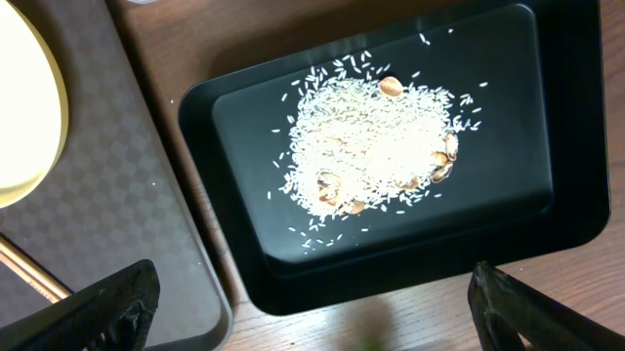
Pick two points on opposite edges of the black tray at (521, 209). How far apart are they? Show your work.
True size ≈ 27.0 cm
Edge pixels: (211, 198), (602, 105)
Size in pixels = √((602 − 211)² + (198 − 105)²) = 402 px
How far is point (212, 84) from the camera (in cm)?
21.0
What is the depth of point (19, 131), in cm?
25.3
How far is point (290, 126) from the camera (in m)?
0.25
